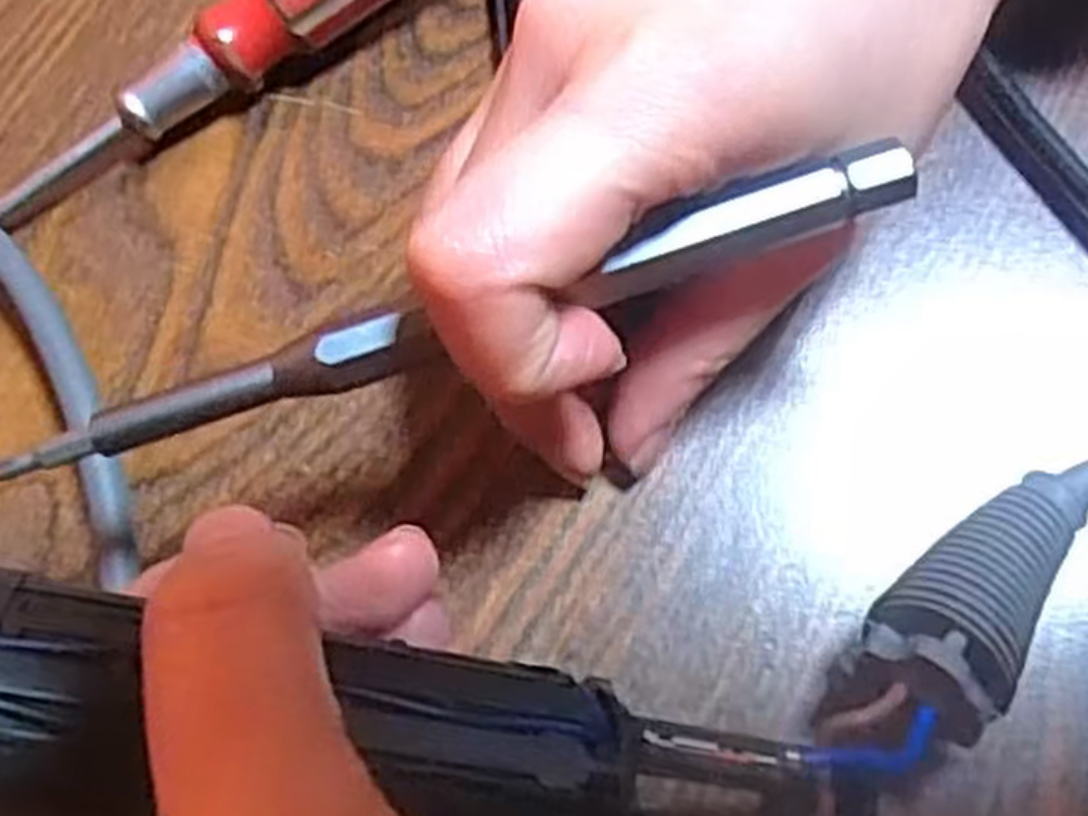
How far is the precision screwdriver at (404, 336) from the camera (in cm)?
17.3
